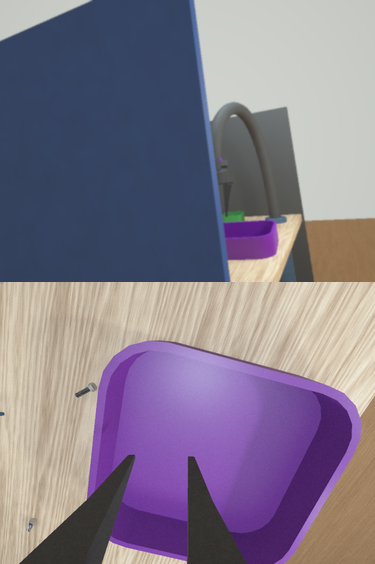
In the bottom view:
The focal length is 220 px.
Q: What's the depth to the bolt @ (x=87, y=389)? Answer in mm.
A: 260
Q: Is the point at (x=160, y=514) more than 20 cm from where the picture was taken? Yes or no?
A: yes
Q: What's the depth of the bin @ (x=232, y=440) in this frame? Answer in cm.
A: 27.8
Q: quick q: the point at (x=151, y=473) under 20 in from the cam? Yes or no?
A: yes
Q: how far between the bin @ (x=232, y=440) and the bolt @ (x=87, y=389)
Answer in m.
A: 0.187
